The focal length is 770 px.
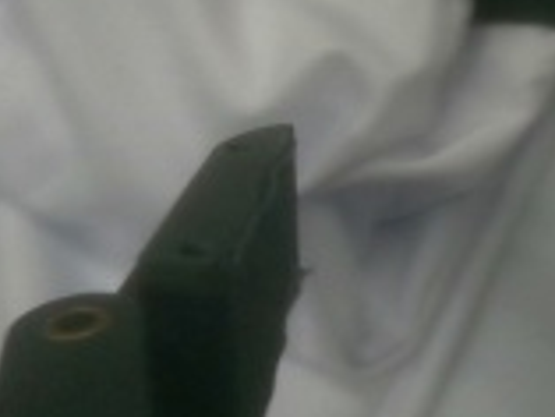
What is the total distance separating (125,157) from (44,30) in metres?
0.028

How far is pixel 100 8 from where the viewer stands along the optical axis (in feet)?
0.449

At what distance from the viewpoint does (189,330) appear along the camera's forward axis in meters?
0.074

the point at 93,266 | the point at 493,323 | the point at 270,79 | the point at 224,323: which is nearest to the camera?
the point at 224,323

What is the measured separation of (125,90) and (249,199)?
0.188 feet

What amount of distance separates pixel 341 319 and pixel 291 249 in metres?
0.050

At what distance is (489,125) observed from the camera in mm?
125

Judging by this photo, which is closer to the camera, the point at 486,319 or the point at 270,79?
the point at 270,79

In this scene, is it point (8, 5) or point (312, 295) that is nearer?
point (312, 295)

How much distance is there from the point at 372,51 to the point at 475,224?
4.7 cm

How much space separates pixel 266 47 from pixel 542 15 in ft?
0.164

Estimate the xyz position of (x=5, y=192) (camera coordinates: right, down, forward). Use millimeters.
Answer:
(-54, -4, 167)

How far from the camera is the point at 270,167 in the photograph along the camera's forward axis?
92mm

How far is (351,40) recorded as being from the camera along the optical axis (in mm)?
115

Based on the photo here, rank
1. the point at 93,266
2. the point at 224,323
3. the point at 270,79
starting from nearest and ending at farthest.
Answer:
the point at 224,323, the point at 270,79, the point at 93,266

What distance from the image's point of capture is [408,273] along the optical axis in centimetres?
14.5

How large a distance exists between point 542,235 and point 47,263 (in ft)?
0.319

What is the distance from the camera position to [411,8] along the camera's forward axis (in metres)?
0.118

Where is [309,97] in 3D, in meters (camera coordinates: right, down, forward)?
(0.005, -0.017, 0.116)

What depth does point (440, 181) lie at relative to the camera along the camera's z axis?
12.6cm

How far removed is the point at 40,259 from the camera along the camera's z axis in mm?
163

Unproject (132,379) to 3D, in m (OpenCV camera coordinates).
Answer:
(-0.011, 0.013, 0.064)

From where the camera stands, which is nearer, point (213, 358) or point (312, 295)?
point (213, 358)
